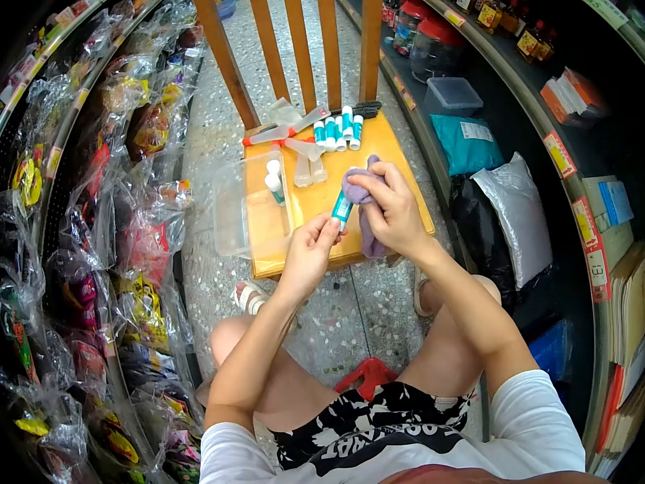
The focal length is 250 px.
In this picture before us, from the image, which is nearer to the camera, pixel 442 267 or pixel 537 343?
pixel 442 267

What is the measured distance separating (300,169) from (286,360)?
14.83 inches

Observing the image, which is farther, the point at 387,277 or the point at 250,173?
the point at 387,277

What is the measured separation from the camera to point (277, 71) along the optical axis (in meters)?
0.413

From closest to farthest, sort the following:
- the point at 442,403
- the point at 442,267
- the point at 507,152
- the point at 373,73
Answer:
the point at 442,267 < the point at 442,403 < the point at 373,73 < the point at 507,152

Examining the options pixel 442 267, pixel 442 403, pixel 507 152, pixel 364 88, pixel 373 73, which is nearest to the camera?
pixel 442 267

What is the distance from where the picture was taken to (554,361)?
20.53 inches

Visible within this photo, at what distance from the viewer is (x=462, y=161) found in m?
0.712

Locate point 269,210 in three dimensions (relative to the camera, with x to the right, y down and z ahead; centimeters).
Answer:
(-11.2, -6.5, 51.0)

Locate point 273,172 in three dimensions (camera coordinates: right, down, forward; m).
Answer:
(-0.089, -0.123, 0.427)

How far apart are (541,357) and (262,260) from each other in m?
0.927

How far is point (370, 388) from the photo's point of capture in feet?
2.006

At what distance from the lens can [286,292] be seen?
1.001 feet

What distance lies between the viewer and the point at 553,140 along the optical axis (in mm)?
296

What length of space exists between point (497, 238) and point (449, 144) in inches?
15.03

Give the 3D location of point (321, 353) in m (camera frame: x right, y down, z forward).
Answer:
(-0.010, 0.385, 0.802)

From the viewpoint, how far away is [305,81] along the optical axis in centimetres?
44.7

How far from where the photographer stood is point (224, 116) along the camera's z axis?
108.5cm

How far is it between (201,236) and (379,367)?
82.6 centimetres

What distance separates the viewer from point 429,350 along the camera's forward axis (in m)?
0.402

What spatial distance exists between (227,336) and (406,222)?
323 mm

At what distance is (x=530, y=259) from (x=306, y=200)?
0.614 metres

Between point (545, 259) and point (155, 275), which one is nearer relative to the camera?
point (545, 259)
